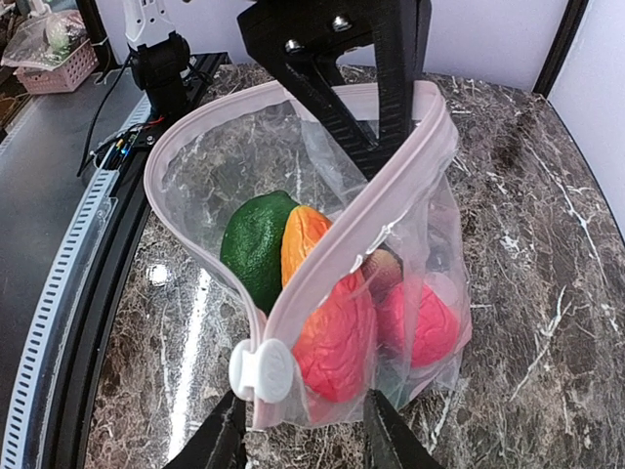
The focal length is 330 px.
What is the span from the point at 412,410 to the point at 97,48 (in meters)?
0.88

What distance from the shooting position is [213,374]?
0.961ft

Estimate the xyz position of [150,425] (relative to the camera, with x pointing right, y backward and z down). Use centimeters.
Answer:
(-14.6, -26.2, 18.2)

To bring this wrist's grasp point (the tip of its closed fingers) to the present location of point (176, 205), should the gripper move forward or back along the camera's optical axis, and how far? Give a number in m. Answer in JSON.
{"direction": "forward", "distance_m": 0.089}

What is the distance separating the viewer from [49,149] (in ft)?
1.60

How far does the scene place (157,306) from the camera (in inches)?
13.01

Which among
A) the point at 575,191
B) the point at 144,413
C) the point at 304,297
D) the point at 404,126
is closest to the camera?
the point at 304,297

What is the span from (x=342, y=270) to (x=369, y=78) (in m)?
0.56

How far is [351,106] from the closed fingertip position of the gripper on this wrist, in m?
0.11

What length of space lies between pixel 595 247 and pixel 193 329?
540mm

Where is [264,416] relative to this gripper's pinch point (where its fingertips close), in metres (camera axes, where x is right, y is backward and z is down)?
(-0.010, 0.022, -0.009)

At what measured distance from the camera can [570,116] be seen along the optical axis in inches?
20.22

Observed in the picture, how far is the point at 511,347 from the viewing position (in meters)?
0.29

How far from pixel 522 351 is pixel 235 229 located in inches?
12.46

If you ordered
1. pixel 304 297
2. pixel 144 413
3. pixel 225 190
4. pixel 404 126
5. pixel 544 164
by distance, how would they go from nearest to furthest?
pixel 304 297
pixel 404 126
pixel 225 190
pixel 144 413
pixel 544 164

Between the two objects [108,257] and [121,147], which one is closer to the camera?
[108,257]

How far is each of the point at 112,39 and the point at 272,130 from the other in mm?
682

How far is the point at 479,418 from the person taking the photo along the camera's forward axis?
25.9 cm

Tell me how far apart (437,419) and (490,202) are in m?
0.28

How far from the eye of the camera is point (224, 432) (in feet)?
0.22

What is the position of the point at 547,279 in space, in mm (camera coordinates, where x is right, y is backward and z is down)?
(300, -335, 55)

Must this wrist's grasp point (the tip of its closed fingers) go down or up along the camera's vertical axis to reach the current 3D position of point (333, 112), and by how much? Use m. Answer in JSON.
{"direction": "up", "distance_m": 0.099}

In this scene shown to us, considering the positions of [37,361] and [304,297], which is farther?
[37,361]

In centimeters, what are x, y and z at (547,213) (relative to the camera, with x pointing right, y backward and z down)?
(34.7, -38.9, -3.1)

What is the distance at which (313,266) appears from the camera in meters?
0.09

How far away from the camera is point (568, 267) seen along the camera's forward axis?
1.122 feet

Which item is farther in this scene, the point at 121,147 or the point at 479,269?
the point at 121,147
